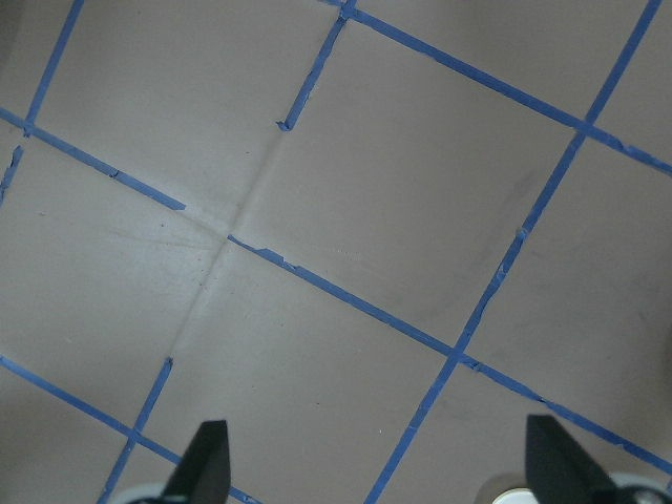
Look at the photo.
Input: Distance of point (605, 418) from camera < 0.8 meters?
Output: Yes.
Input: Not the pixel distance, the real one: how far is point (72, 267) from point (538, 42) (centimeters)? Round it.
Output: Somewhere around 50 centimeters.
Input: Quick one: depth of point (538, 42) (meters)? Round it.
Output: Depth: 0.44 meters.
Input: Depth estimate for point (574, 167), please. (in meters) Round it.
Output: Depth: 0.44 meters.
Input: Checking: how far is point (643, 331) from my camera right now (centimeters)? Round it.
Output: Close to 44 centimeters.
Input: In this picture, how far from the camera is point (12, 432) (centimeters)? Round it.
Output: That's 53 centimeters.
